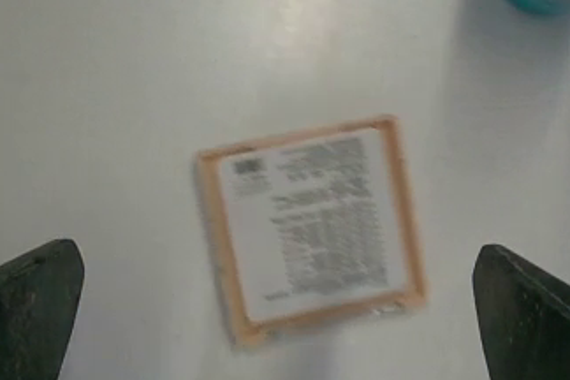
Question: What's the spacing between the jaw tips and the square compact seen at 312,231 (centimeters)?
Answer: ~9.8 cm

